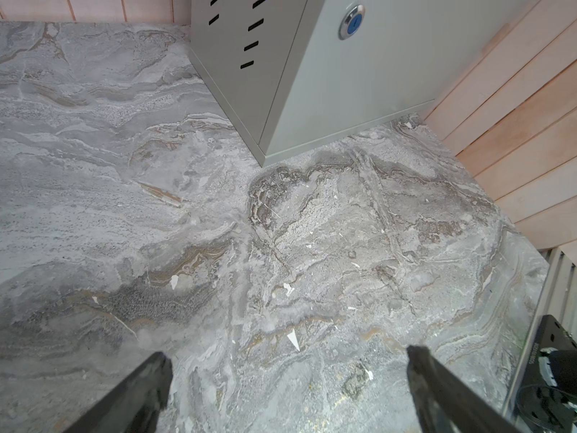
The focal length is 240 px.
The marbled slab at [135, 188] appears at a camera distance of 262mm.
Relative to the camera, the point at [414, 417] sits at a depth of 257mm.
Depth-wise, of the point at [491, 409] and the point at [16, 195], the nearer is the point at [491, 409].
